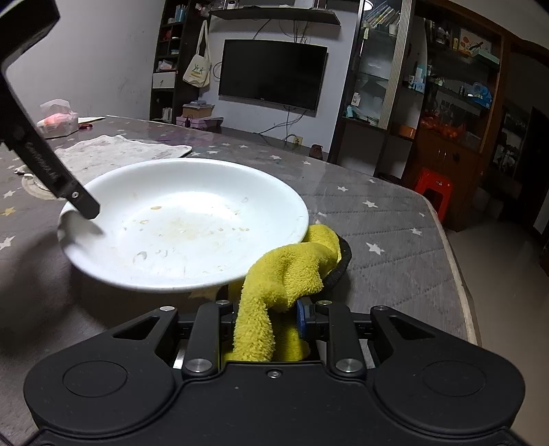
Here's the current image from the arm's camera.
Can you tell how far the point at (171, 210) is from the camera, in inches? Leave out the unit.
10.2
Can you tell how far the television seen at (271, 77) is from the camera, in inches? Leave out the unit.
82.3
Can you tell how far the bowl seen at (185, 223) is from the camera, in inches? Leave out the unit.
9.6
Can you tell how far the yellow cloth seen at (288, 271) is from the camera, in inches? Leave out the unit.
4.8
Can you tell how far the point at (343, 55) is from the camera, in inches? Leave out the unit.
70.9
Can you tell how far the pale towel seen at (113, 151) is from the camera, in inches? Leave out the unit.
16.9
